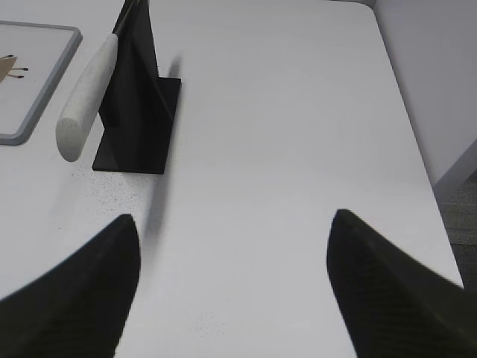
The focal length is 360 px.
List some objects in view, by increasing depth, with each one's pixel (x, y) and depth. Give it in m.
1. white cylindrical object: [74, 123], 0.255 m
2. black metal stand: [137, 110], 0.394 m
3. gray-rimmed white tray: [33, 57], 0.508 m

